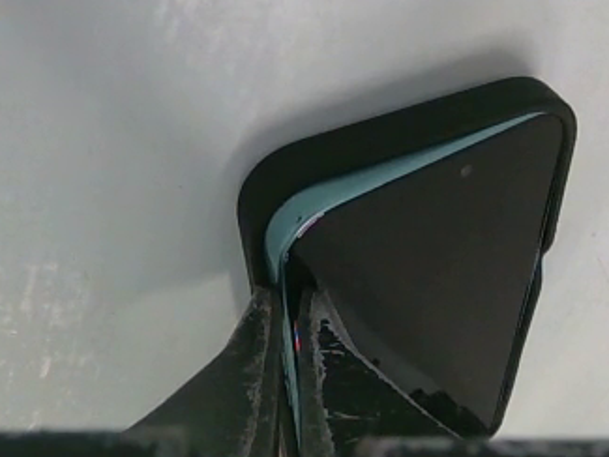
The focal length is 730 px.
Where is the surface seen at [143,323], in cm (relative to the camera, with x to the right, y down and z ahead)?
(-3.4, 2.0, 15.6)

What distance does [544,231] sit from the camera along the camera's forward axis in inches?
6.94

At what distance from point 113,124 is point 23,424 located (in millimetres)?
77

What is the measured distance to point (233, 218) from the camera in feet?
0.485

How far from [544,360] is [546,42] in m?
0.135

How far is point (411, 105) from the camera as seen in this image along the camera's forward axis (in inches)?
5.78

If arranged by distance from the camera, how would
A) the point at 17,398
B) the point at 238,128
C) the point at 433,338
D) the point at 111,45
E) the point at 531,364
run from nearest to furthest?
1. the point at 111,45
2. the point at 238,128
3. the point at 17,398
4. the point at 433,338
5. the point at 531,364

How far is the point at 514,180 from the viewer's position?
156 millimetres

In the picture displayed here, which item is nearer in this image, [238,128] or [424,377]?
[238,128]

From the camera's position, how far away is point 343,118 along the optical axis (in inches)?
5.65

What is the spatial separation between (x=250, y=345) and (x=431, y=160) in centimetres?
5.2

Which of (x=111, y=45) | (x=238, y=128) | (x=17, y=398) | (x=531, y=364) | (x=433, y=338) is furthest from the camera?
(x=531, y=364)

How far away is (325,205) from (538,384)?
168mm

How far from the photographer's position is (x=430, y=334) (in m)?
0.180

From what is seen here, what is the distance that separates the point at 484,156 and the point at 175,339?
0.255 feet

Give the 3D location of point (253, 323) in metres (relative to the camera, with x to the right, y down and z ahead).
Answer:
(-0.009, 0.016, 0.123)

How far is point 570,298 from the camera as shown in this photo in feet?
0.765

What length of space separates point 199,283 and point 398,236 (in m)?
0.043

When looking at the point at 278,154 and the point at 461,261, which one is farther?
the point at 461,261

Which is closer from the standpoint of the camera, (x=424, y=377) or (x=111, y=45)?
(x=111, y=45)

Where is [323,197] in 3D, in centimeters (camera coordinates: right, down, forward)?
(0.3, -0.6, 13.3)

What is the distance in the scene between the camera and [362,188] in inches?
5.30

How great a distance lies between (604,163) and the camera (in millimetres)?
193
